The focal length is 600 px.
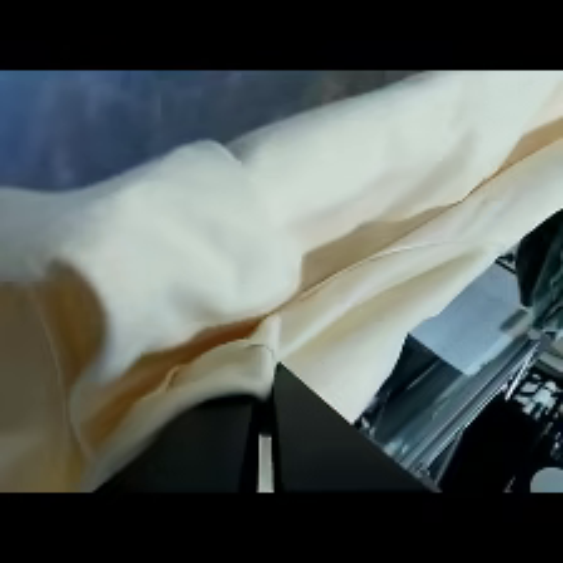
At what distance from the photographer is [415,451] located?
65.5cm

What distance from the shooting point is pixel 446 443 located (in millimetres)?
690

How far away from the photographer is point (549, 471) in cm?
70.5

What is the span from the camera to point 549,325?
91.7 cm

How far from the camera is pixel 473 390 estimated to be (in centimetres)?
74.1

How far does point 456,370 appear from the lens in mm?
648

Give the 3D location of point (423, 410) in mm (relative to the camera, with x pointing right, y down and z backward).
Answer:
(164, 122, -614)

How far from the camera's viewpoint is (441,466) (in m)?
0.75

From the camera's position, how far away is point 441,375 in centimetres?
62.8

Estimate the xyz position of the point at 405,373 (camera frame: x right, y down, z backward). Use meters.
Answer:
(0.139, 0.079, -0.583)

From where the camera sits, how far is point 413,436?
632mm
